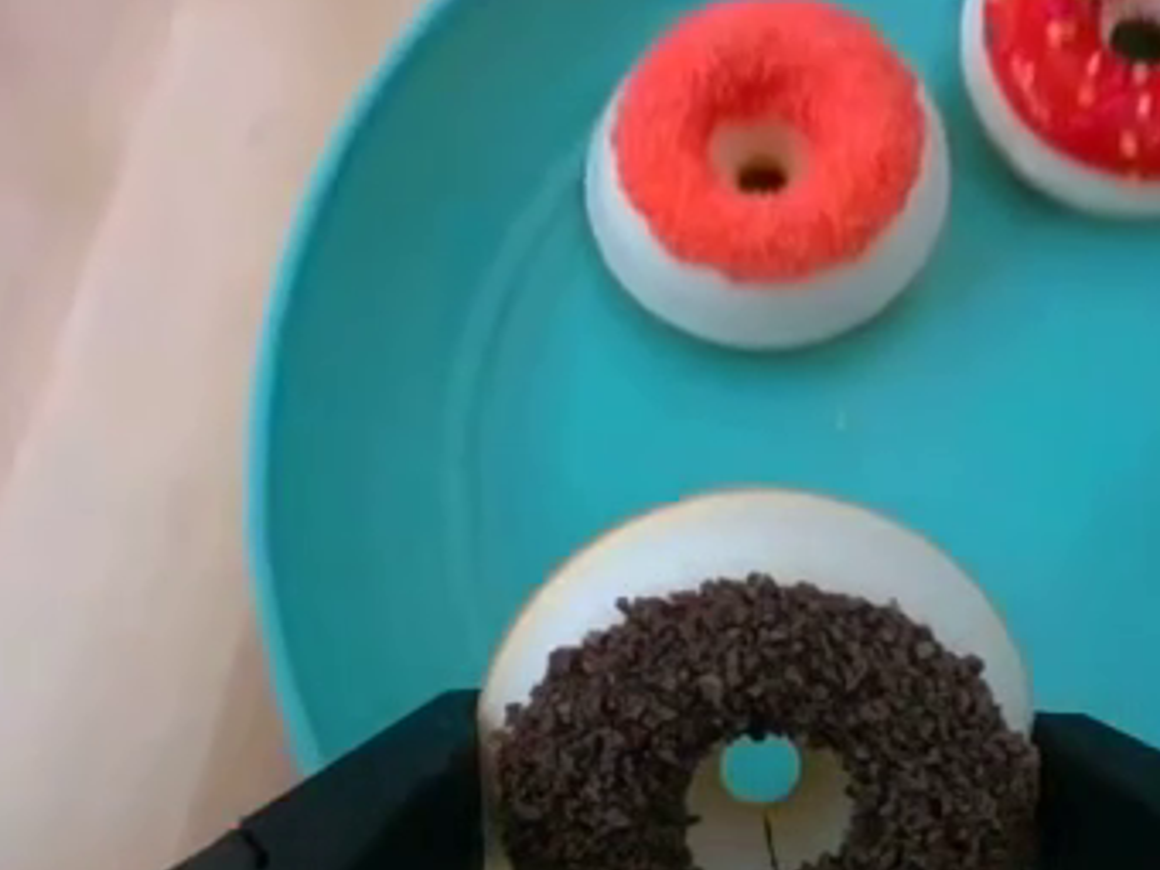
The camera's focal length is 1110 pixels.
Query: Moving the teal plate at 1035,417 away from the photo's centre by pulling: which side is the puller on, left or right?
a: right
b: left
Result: a: right
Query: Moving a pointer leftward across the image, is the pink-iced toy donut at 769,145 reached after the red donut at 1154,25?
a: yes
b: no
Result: a: yes
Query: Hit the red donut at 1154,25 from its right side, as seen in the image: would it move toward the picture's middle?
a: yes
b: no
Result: a: yes
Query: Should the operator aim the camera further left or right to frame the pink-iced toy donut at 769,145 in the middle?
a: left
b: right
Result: b: right
